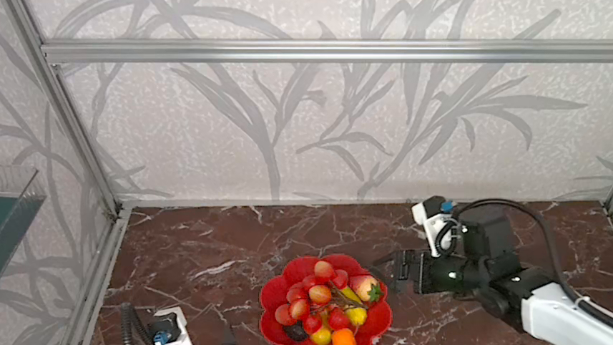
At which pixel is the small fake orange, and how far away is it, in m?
(343, 340), 0.957 m
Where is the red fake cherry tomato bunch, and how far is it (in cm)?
(312, 303), 95.5 cm
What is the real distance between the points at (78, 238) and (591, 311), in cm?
101.6
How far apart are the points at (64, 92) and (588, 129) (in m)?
1.073
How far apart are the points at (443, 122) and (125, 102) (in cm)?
65.8
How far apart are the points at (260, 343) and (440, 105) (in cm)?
60.4
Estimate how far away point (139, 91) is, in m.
1.047
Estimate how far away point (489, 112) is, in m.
1.097
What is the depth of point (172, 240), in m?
1.167
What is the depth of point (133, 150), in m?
1.158
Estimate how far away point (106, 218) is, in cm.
125.5
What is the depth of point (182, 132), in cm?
112.2
